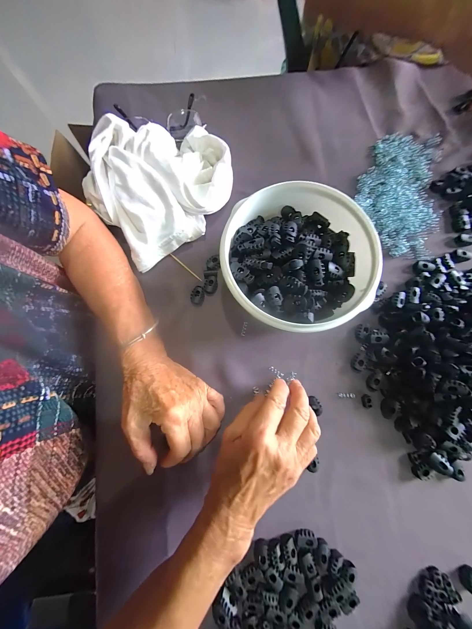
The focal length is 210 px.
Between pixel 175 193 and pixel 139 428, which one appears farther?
pixel 175 193

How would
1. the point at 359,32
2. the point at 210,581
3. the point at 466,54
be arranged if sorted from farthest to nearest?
the point at 359,32 → the point at 466,54 → the point at 210,581

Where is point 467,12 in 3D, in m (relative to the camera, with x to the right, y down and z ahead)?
(0.245, -0.319, 0.222)

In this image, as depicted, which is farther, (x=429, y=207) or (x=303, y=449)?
(x=429, y=207)

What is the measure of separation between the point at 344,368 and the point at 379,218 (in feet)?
0.70

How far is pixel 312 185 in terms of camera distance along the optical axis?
0.753 feet

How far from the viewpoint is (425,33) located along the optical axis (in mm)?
243

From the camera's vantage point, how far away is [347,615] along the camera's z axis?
21.8 cm

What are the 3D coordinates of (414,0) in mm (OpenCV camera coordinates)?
(206, -362, 243)

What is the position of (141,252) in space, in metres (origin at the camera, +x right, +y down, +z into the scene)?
(-0.121, -0.080, 0.270)

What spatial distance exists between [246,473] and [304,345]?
0.16 meters

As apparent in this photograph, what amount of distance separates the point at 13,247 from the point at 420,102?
0.58 metres

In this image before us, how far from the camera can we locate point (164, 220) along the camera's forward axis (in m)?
0.27

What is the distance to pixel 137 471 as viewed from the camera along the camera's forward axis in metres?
0.26

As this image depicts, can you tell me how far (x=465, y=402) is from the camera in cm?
22.5

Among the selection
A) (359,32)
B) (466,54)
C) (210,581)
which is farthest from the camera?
(359,32)

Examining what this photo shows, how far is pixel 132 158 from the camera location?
242 millimetres

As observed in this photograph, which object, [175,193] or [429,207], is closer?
[175,193]

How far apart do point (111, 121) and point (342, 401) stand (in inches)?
16.89

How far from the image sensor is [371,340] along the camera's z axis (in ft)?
0.85

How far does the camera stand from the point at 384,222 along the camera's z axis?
0.966 feet

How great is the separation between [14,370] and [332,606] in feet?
1.27

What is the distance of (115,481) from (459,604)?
1.283ft
